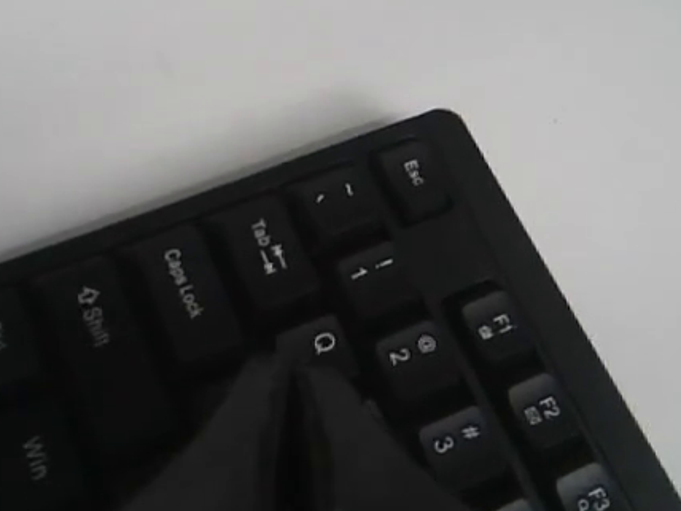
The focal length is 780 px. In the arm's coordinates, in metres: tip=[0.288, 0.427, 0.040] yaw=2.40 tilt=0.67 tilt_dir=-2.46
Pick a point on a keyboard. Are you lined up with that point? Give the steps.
Keyboard: pixel (35, 384)
Where the gripper would land if lowered vertically: (255, 461)
Gap right in the picture ≈ -0.044 m
Gap up in the picture ≈ 0.013 m
Picture right, in the arm's axes = (cos(yaw), sin(yaw)) = (cos(2.40), sin(2.40)) = (-0.737, 0.675)
Picture up, in the arm's axes = (-sin(yaw), cos(yaw)) = (-0.675, -0.737)
Move = gap right * picture right + gap up * picture up = -0.044 * (-0.737, 0.675) + 0.013 * (-0.675, -0.737) = (0.024, -0.039) m
Target = tip + move = (0.288, 0.427) + (0.024, -0.039) = (0.312, 0.388) m
Distance to move = sqrt(0.024^2 + (-0.039)^2) = 0.046 m
Lined up (within 0.02 m)? 0.046 >= 0.02, so no
